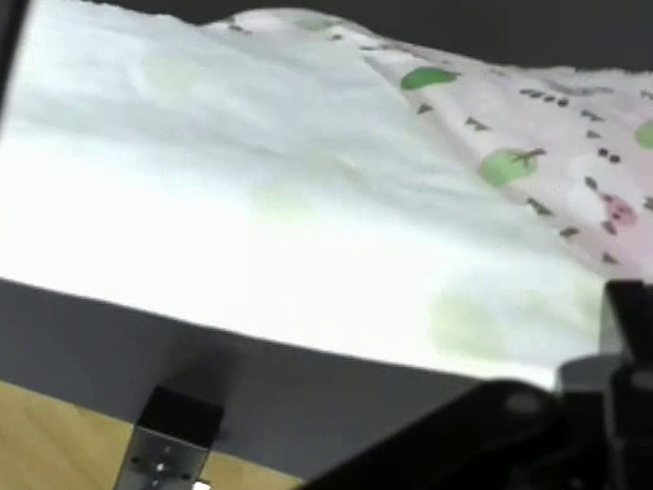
Relative to pixel column 395, row 448, pixel column 522, row 307 is further back by 7.1 cm.
Comparing pixel column 124, row 472 with pixel column 569, row 309, the object at greater depth is pixel column 124, row 472.
Relative to the camera, pixel column 176, row 408 sits at a depth of 57.3 cm.
The distance of pixel column 522, row 307 from pixel column 569, row 309 is about 1.0 cm.
Measured point to point, pixel column 176, row 408 and pixel column 124, row 472 are 4.9 cm apart.
